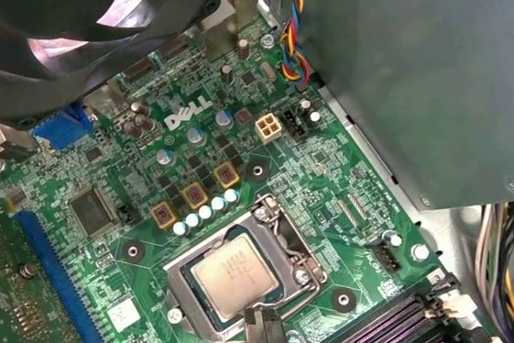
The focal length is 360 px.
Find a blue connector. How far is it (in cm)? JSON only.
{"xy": [68, 126], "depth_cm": 18.0}
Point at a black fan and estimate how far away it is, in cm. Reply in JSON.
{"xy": [9, 1], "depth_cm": 9.2}
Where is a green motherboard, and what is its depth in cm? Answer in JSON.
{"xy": [231, 141], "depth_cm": 19.0}
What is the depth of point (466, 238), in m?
0.18
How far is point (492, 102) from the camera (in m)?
0.10
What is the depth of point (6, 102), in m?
0.13
